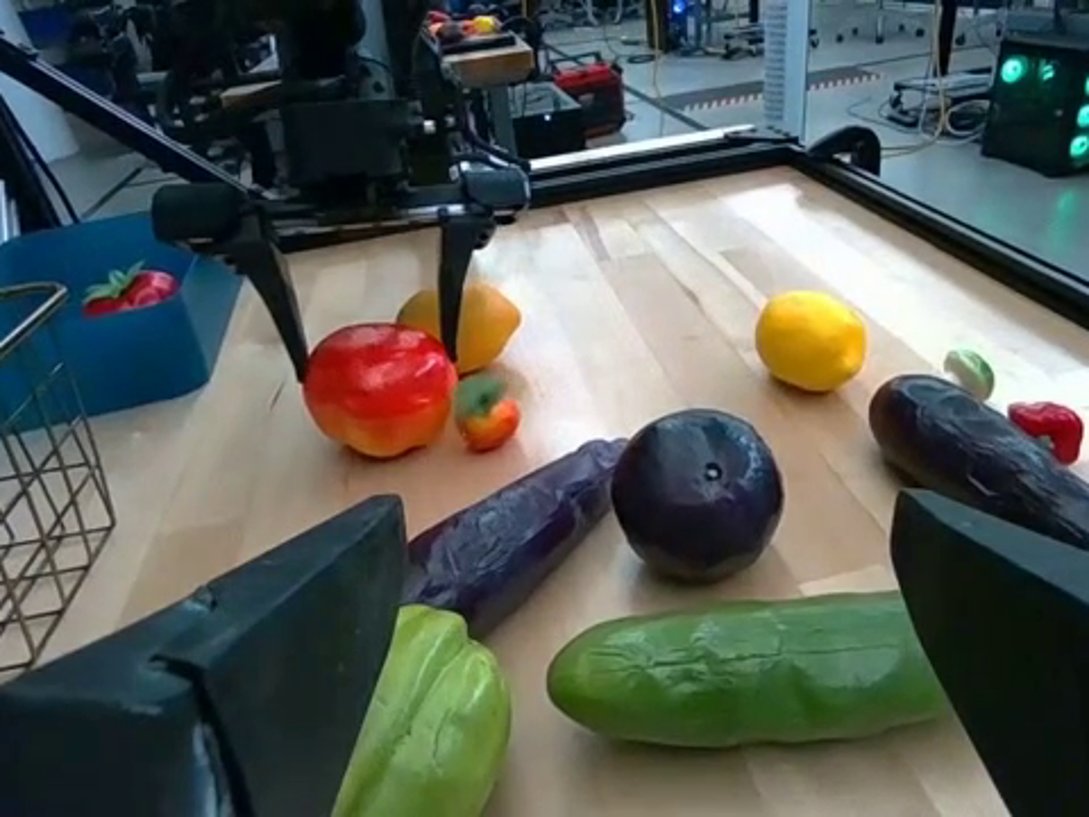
<question>Could you tell me the width of the produce at (695, 479)?</question>
<answer>6 cm</answer>
<question>please estimate depth for the long purple eggplant at (488, 552)</question>
<answer>29 cm</answer>
<question>Which lies at a shorter distance from the camera: the cucumber at (802, 670) or the produce at (695, 479)?</question>
<answer>The cucumber</answer>
